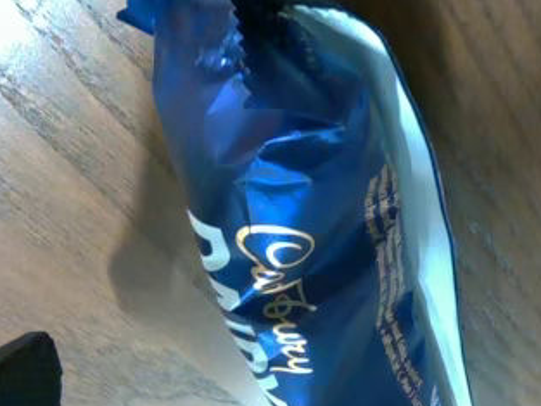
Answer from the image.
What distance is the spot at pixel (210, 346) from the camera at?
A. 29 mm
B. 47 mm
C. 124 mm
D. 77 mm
C

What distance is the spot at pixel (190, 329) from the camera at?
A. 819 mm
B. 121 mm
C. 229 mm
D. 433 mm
B

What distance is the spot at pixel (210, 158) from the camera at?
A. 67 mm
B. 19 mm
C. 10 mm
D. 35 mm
A

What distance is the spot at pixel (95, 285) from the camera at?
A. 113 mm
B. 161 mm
A

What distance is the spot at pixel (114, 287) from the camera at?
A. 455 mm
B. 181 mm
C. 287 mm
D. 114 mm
D

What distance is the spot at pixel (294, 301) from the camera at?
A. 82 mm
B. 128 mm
A

